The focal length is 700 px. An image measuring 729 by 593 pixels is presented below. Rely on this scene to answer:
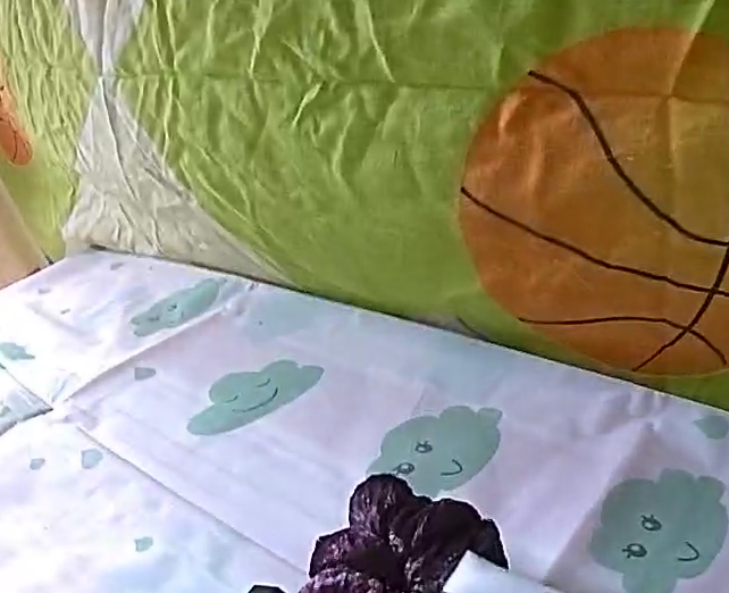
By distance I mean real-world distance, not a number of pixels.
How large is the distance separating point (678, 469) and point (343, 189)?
0.612ft

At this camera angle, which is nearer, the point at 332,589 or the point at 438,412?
the point at 332,589

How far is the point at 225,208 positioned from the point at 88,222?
202 mm

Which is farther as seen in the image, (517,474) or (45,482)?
(45,482)

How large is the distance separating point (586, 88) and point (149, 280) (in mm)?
332

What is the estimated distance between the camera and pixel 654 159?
0.22 metres

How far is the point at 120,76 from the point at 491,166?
248mm

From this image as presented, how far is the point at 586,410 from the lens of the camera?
27.5cm

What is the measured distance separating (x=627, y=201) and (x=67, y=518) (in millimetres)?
243

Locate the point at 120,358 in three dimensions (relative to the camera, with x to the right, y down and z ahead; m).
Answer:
(-0.136, 0.029, 0.369)

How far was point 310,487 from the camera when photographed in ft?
0.84

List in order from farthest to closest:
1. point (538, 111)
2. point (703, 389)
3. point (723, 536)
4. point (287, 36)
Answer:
point (287, 36)
point (703, 389)
point (538, 111)
point (723, 536)

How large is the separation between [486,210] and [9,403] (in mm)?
260

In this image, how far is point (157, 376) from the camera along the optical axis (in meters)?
0.34

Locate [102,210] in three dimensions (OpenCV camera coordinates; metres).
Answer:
(-0.198, -0.067, 0.495)

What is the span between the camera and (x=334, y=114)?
296 mm

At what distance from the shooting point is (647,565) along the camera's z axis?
0.20 m

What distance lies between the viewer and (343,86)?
288 millimetres

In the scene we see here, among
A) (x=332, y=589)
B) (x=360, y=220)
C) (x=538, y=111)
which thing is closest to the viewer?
(x=332, y=589)

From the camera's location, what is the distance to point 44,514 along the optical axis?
255mm

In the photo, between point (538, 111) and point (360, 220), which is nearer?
point (538, 111)

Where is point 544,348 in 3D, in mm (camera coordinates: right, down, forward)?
(80, 23, 303)

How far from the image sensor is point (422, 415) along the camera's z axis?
0.29 m
